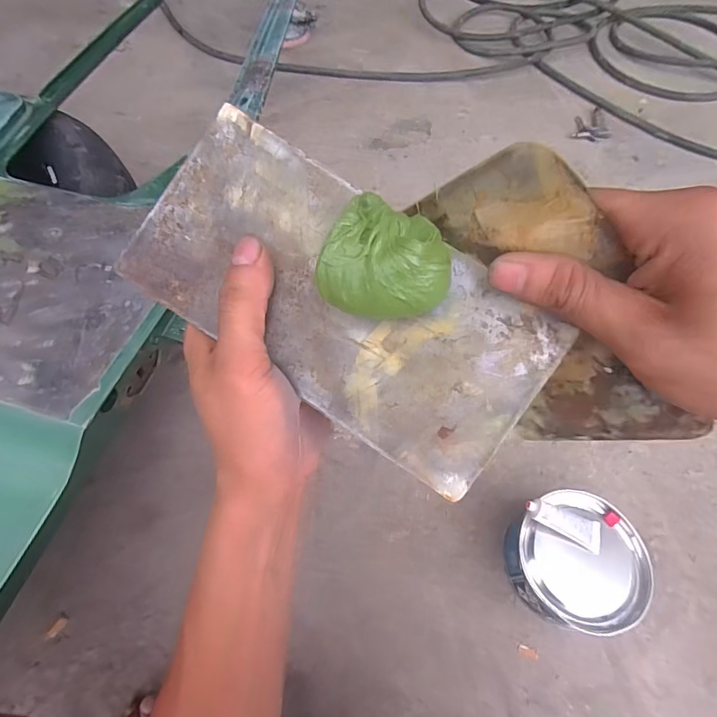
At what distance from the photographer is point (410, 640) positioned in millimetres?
539

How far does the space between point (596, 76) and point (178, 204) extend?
132.9 centimetres

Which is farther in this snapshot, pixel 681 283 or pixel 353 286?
pixel 353 286

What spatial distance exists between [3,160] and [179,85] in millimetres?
769

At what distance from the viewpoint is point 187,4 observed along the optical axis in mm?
1354

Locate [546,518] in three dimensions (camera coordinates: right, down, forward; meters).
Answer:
(0.225, 0.192, 0.521)

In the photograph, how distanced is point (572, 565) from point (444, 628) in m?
0.18

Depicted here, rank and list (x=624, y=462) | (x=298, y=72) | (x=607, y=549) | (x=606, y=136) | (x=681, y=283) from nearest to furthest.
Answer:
(x=681, y=283) → (x=607, y=549) → (x=624, y=462) → (x=606, y=136) → (x=298, y=72)

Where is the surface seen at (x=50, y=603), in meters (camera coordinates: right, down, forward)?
(-0.381, 0.303, 0.538)

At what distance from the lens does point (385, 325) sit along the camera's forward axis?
207 mm

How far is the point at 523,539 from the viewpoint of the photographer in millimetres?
530

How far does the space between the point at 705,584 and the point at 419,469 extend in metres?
0.62

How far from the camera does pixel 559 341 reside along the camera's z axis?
196 mm

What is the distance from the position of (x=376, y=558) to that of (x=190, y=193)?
52.1cm

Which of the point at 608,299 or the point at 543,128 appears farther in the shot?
the point at 543,128

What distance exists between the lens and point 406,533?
1.970ft

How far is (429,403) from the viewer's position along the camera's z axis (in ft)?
0.67

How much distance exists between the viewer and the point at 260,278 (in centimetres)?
19.9

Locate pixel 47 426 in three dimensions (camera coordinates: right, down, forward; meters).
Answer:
(-0.328, 0.072, 0.459)

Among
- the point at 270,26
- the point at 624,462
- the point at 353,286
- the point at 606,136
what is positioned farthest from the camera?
the point at 606,136

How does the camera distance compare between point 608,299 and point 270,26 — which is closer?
point 608,299

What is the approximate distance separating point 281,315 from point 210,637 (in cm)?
16.6

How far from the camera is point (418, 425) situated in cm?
20.5
